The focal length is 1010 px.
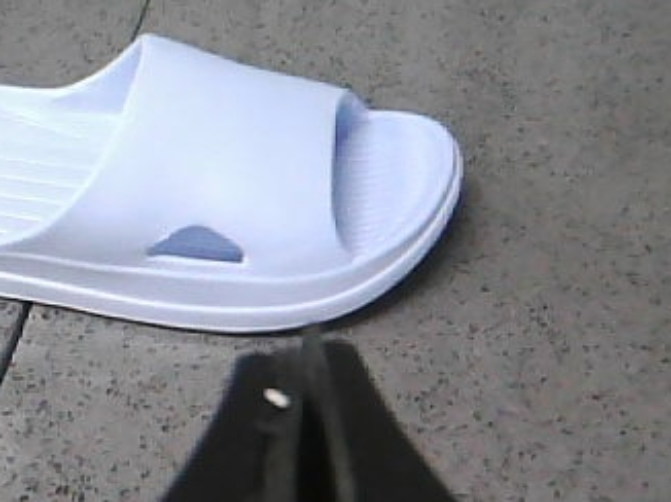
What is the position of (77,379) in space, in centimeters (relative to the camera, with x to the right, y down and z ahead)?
(-8.2, 4.1, 32.5)

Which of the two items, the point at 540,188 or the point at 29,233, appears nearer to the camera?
the point at 29,233

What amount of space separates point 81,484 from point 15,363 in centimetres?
5.1

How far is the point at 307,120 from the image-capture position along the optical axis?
355mm

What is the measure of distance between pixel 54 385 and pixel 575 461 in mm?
162

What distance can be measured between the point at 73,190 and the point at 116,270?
39 millimetres

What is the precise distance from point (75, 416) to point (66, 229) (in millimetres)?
58

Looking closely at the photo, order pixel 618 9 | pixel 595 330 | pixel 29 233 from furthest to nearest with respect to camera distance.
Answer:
pixel 618 9, pixel 595 330, pixel 29 233

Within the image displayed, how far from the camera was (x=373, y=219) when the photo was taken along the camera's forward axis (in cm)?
35.3

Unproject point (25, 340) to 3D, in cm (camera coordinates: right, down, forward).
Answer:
(-10.2, 2.9, 33.5)

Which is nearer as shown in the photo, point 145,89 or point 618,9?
point 145,89

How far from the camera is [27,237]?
1.062 ft

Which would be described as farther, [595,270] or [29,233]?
[595,270]

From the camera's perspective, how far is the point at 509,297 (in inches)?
14.35

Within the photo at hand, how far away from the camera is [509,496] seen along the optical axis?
309 mm

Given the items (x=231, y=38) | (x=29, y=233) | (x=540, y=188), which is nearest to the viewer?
(x=29, y=233)

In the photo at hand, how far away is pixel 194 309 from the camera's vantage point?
335mm

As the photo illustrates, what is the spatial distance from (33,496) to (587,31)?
1.102ft

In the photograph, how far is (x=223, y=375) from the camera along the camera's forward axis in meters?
0.33

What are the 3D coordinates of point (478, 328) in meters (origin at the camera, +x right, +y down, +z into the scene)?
(0.049, 0.026, 0.353)

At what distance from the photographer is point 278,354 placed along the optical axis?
114mm

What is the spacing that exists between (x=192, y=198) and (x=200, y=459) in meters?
0.24

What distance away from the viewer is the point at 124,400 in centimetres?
32.2
